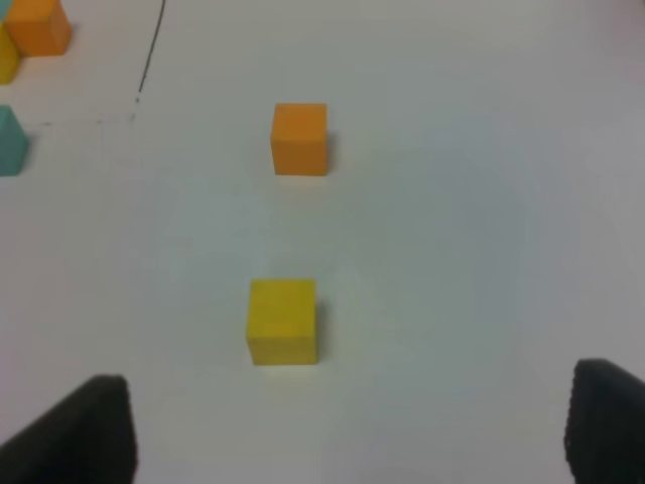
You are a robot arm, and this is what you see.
viewer distance to pixel (129, 55): 55 centimeters.
farther object (pixel (214, 168) | pixel (621, 453)): Pixel (214, 168).
farther from viewpoint pixel (188, 53) vs pixel (370, 283): Pixel (188, 53).
